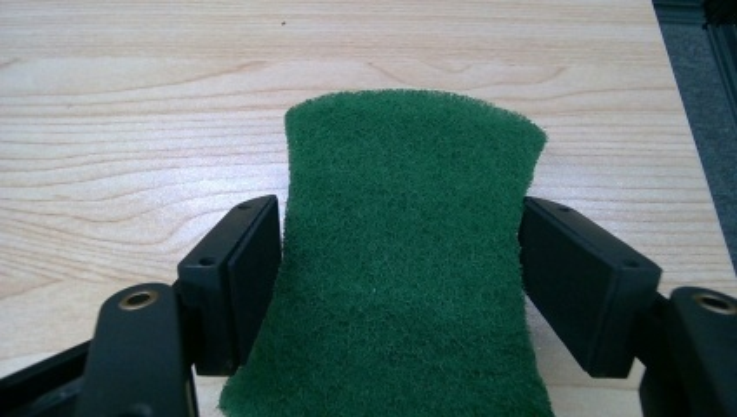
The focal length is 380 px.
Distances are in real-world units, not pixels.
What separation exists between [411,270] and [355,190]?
24 mm

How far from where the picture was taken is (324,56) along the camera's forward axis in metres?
0.158

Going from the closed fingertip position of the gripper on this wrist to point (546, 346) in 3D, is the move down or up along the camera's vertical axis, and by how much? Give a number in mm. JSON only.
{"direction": "down", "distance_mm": 34}

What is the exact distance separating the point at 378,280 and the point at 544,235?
38 mm

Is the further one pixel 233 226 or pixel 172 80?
pixel 172 80

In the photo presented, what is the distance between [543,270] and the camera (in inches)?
3.33

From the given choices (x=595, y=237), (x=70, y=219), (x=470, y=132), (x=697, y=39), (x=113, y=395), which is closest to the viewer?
(x=113, y=395)

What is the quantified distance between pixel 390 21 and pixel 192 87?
0.290 ft

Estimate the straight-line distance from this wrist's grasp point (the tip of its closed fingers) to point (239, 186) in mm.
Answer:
62

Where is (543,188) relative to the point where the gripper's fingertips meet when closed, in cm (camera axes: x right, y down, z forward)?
(5.1, -1.3, 1.7)

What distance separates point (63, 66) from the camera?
16.5 centimetres

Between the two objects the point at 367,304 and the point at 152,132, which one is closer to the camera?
the point at 367,304

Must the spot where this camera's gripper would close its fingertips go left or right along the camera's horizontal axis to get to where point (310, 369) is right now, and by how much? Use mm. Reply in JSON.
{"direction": "left", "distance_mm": 21}

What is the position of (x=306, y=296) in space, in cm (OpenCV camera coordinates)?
(-1.4, 2.0, 8.5)

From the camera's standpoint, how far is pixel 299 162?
9.9cm

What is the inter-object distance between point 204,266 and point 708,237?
14.7 cm

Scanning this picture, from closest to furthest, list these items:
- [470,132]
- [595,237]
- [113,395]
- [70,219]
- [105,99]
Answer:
[113,395], [595,237], [470,132], [70,219], [105,99]

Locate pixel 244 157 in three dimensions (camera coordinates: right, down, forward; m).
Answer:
(-0.046, -0.019, 0.141)

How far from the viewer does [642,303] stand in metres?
0.065

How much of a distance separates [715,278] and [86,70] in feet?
0.813

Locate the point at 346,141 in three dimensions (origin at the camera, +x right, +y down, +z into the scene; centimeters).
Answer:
(-0.5, -1.7, 9.9)

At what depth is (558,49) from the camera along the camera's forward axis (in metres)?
0.153

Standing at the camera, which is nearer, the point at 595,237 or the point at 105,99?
the point at 595,237

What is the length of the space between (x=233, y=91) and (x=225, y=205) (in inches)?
2.01

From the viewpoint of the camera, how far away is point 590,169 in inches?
5.17

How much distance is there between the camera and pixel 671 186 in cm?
12.7

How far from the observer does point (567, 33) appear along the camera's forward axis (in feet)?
0.511
